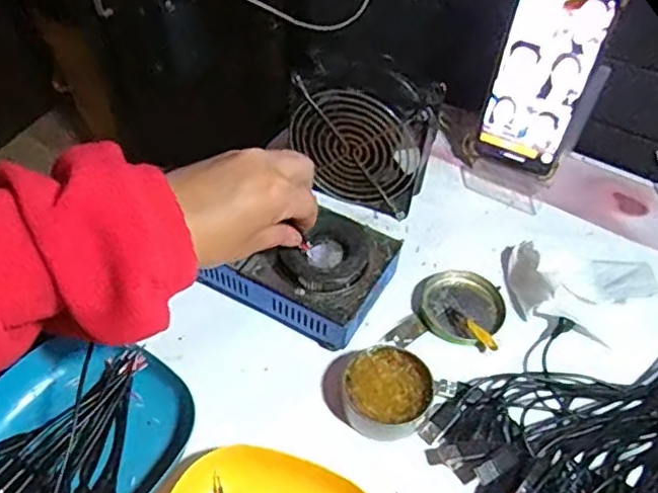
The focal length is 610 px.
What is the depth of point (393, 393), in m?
0.426
